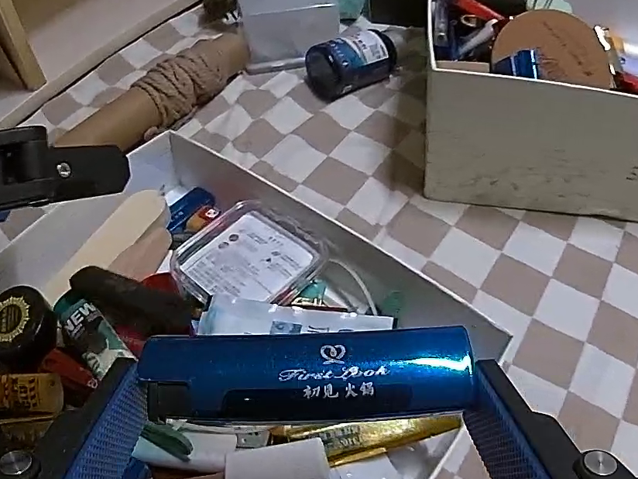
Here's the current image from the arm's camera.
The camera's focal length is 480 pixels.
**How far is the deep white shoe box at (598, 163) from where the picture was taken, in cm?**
28.3cm

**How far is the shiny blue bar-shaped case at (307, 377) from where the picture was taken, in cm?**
10.2cm

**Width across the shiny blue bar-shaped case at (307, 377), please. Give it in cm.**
2.0cm

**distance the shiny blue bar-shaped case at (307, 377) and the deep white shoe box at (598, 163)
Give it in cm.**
28.1cm

